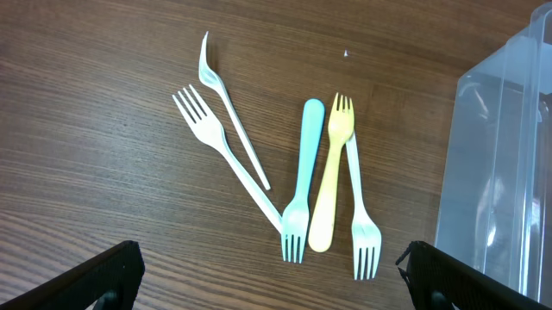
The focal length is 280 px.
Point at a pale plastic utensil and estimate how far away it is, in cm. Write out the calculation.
Pixel: (296, 212)
Opposite edges: (289, 261), (313, 99)
Size in the image = √((313 - 289)² + (261 - 99)²) = 164 px
True size ≈ 15.8 cm
Depth = focal length · true size / size in the image = 280 · 15.8 / 164 = 27.0 cm
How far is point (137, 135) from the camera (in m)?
0.265
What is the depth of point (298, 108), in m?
0.289
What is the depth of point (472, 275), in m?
0.068
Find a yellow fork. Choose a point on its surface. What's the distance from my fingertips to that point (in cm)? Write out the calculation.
Where the fingertips would meet: pixel (273, 254), depth ≈ 9.5 cm
Yellow fork: pixel (341, 116), depth ≈ 28.2 cm
Ahead = object depth - fingertip depth = 28.2 - 9.5 = 18.7 cm
Right of the fingertips ≈ 6.7 cm
Down from the fingertips ≈ -7.3 cm
Straight-line distance = √(ahead² + right² + down²) = √(18.7² + 6.7² + (-7.3)²) = 21.2 cm
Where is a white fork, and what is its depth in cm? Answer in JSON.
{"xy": [366, 235], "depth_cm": 26.1}
